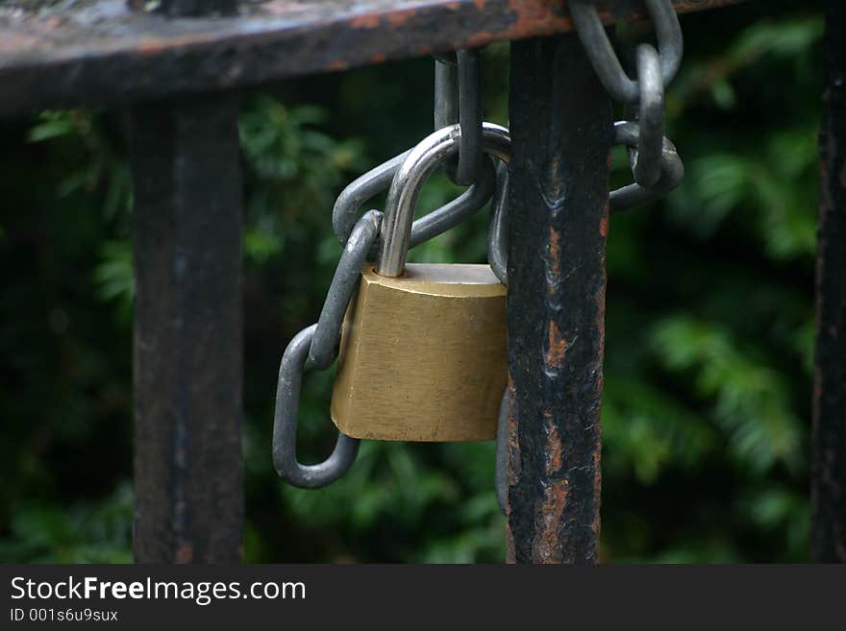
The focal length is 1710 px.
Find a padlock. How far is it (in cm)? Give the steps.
Position in the image: (424, 327)
Edge pixels: (412, 440), (444, 129)
Size in the image = √((444 - 412)² + (440 - 129)²) = 313 px
Actual size ≈ 7.9 cm
Distance = focal length × actual size / size in the image = 1710 × 7.9 / 313 = 43.2 cm
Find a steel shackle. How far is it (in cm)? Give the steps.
Position in the image: (414, 184)
Edge pixels: (374, 269), (484, 123)
Size in the image = √((484 - 374)² + (269 - 123)²) = 183 px
Actual size ≈ 4.4 cm
Distance = focal length × actual size / size in the image = 1710 × 4.4 / 183 = 41.1 cm
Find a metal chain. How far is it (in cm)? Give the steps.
Position in the image: (485, 184)
Edge pixels: (273, 457), (669, 8)
Size in the image = √((669 - 273)² + (457 - 8)²) = 599 px
Actual size ≈ 14.4 cm
Distance = focal length × actual size / size in the image = 1710 × 14.4 / 599 = 41.1 cm
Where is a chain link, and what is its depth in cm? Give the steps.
Position in the image: (460, 111)
Edge pixels: (457, 52), (465, 185)
Size in the image = √((465 - 457)² + (185 - 52)²) = 133 px
Actual size ≈ 3.1 cm
Distance = focal length × actual size / size in the image = 1710 × 3.1 / 133 = 39.9 cm
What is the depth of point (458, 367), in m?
0.433
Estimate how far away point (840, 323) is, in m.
0.494
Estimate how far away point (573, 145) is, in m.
0.391
